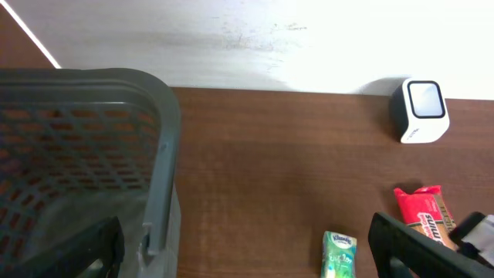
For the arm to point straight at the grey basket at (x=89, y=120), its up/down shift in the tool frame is 3.2 cm down.
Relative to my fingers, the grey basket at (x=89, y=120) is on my left.
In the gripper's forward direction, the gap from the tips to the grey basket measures 19.0 cm.
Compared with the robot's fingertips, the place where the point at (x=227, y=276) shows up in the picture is lower.
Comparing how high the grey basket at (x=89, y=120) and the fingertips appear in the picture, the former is higher.
